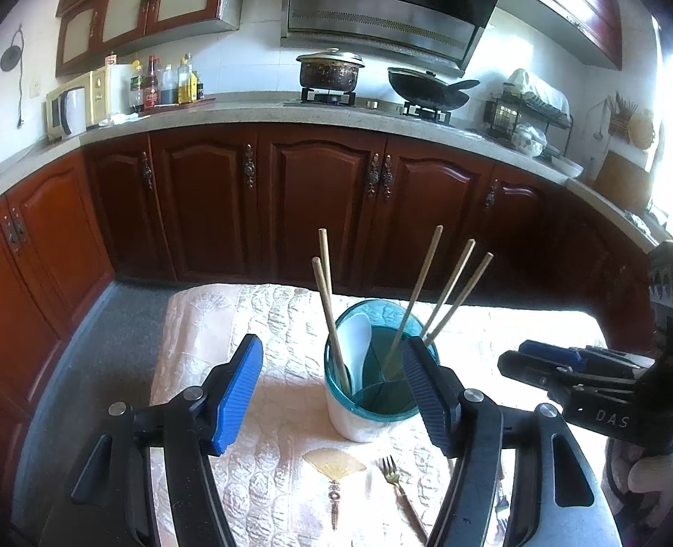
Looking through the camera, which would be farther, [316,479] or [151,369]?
[151,369]

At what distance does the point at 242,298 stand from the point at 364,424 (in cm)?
24.8

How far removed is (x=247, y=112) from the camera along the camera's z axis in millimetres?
669

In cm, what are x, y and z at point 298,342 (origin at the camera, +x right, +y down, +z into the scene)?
(-5.1, 9.4, 36.5)

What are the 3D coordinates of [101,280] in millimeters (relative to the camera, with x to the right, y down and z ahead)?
(-1088, 31, 929)

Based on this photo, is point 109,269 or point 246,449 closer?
point 246,449

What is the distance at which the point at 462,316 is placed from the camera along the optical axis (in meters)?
0.407

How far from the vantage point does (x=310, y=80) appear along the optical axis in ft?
2.586

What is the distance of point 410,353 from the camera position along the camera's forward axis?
10.7cm

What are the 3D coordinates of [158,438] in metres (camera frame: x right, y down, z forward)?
(-0.055, 0.051, 0.061)

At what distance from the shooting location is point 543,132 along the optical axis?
1.029 meters

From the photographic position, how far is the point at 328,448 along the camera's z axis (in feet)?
0.900

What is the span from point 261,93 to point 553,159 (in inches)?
54.11

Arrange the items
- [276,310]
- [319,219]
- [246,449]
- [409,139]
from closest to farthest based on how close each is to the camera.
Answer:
[246,449] < [276,310] < [409,139] < [319,219]

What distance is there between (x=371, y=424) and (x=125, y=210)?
1130mm

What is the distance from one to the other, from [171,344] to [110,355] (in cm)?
82.5

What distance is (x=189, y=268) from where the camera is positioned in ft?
3.359

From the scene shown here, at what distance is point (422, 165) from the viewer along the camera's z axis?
796mm

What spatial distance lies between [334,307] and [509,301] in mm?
1147

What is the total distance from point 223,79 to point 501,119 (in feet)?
4.539

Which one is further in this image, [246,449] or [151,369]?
[151,369]

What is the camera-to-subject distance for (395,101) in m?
1.118

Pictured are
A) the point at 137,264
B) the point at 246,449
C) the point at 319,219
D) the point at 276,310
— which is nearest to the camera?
the point at 246,449
